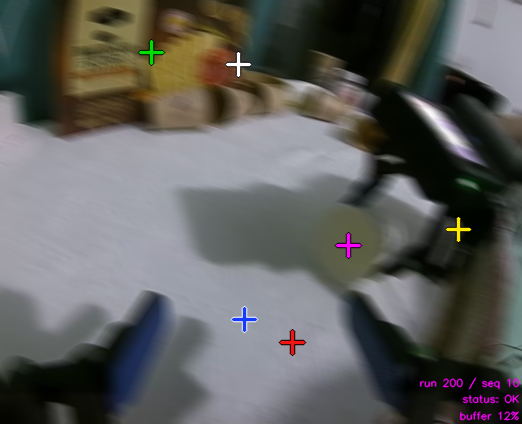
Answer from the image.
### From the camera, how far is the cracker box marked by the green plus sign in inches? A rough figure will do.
Approximately 13 in

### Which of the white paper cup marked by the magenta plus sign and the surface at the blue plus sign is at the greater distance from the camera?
The white paper cup marked by the magenta plus sign

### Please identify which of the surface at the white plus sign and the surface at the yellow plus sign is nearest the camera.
The surface at the yellow plus sign

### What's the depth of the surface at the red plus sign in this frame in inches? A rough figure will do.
Approximately 7 in

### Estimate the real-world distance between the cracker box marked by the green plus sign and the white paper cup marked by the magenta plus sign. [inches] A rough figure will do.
Approximately 15 in

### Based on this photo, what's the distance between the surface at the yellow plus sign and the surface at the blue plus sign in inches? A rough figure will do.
Approximately 7 in

